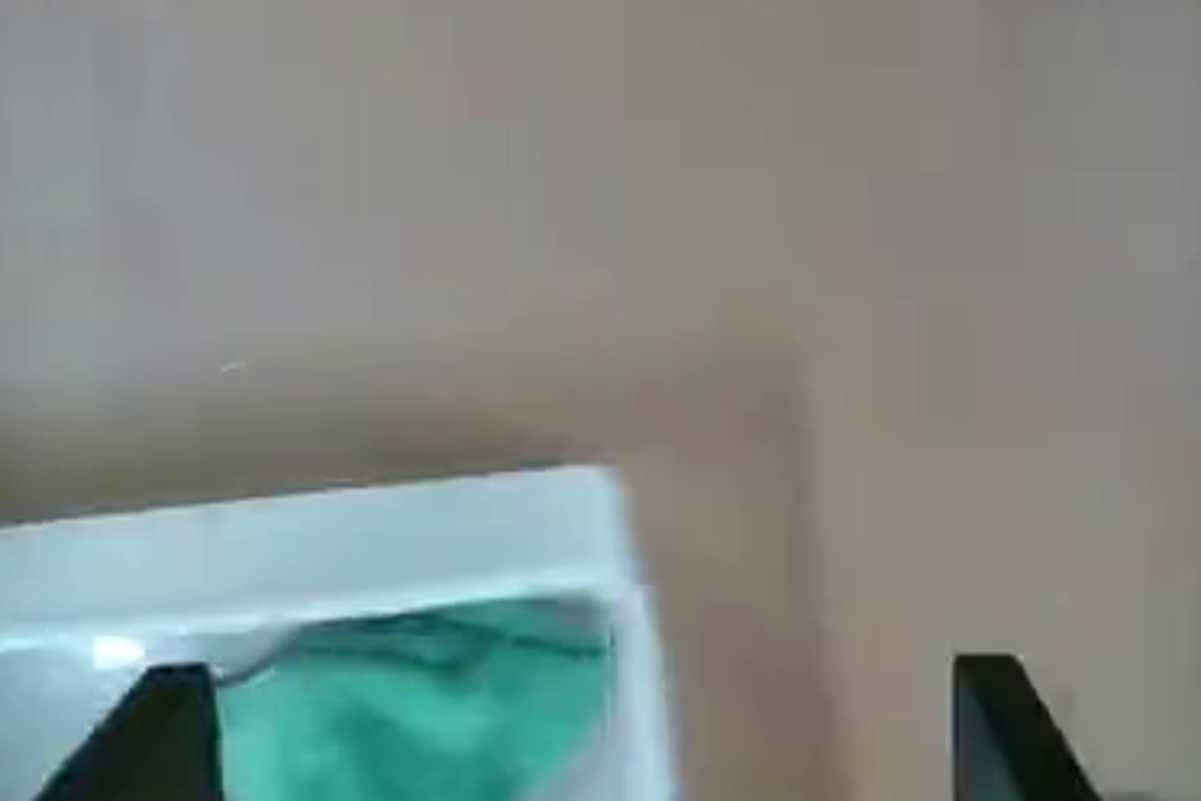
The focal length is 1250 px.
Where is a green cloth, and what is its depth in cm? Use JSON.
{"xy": [392, 741], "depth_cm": 40.1}
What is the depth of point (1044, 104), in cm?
41.4
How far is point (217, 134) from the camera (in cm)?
40.3
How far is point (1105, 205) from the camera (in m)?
0.424
